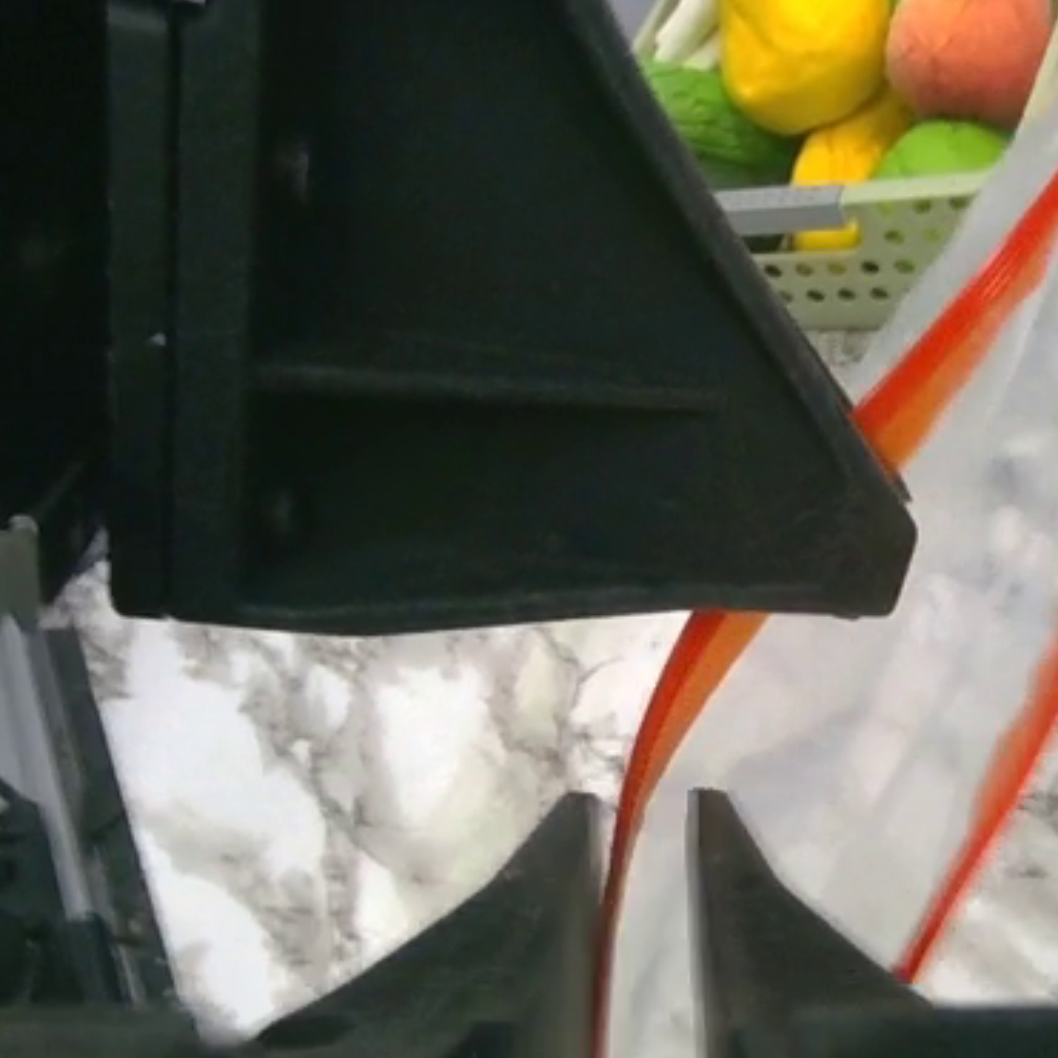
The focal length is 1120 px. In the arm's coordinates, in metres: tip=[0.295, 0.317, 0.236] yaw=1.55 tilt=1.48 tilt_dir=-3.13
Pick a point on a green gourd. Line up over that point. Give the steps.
Green gourd: at (728, 144)
Where the gripper would land: (643, 818)
Gap right in the image: about -0.029 m (measured parallel to the ground, though from here the point appears right of the landing spot)
Gap up in the image: about 0.420 m
Image right, in the arm's axes = (cos(yaw), sin(yaw)) = (cos(1.55), sin(1.55)) = (0.021, 1.000)
Image up, in the arm's axes = (-sin(yaw), cos(yaw)) = (-1.000, 0.021)
Move = gap right * image right + gap up * image up = -0.029 * (0.021, 1.000) + 0.420 * (-1.000, 0.021) = (-0.421, -0.020) m
Goal = tip + move = (0.295, 0.317) + (-0.421, -0.020) = (-0.126, 0.297) m
Length of the move = sqrt((-0.421)^2 + (-0.020)^2) = 0.421 m
Lined up before the move (within 0.02 m)? 0.421 >= 0.02, so no
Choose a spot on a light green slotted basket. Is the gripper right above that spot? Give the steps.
Light green slotted basket: at (836, 292)
Where the gripper would land: (643, 818)
Gap right in the image: about 0.006 m
Gap up in the image: about 0.333 m
Image right, in the arm's axes = (cos(yaw), sin(yaw)) = (cos(1.55), sin(1.55)) = (0.021, 1.000)
Image up, in the arm's axes = (-sin(yaw), cos(yaw)) = (-1.000, 0.021)
Move = gap right * image right + gap up * image up = 0.006 * (0.021, 1.000) + 0.333 * (-1.000, 0.021) = (-0.333, 0.013) m
Goal = tip + move = (0.295, 0.317) + (-0.333, 0.013) = (-0.038, 0.330) m
Length of the move = sqrt((-0.333)^2 + 0.013^2) = 0.333 m
Lined up (within 0.02 m)? 0.333 >= 0.02, so no
